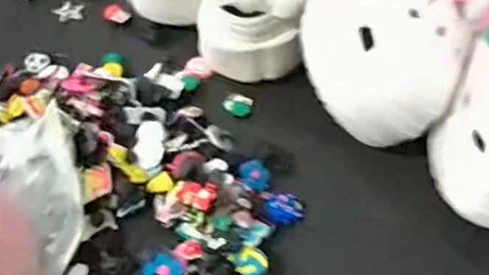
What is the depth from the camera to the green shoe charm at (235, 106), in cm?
48.2
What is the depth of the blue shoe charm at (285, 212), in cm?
40.8
